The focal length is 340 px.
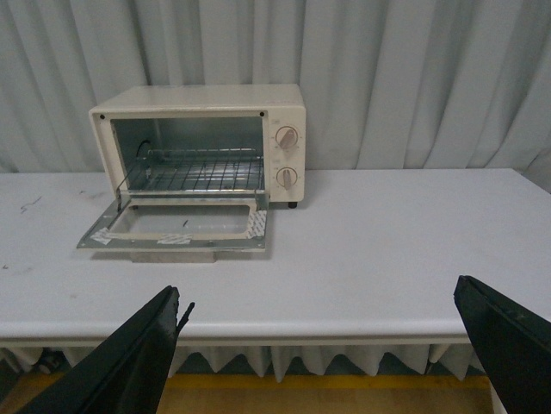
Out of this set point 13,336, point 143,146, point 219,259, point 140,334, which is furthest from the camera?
point 143,146

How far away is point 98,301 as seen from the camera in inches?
18.46

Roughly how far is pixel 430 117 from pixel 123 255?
0.680 meters

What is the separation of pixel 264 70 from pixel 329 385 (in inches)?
35.33

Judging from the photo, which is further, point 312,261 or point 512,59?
point 512,59

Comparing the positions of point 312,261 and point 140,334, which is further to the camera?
point 312,261

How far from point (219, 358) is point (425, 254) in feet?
1.865

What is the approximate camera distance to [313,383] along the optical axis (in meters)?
1.033

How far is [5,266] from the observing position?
0.533 meters

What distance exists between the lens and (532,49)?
2.231 ft

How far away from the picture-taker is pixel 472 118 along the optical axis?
725 mm

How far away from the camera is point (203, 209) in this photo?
63.9 cm

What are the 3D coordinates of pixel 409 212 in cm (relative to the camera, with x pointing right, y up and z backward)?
(26.7, -0.3, -68.7)

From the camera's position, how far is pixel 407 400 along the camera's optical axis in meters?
0.990

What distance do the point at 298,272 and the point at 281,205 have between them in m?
0.197

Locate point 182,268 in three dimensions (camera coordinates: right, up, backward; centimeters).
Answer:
(-14.6, -8.9, -53.0)

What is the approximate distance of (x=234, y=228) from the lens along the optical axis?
1.898 feet

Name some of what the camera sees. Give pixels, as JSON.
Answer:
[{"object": "oven", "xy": [198, 99]}]
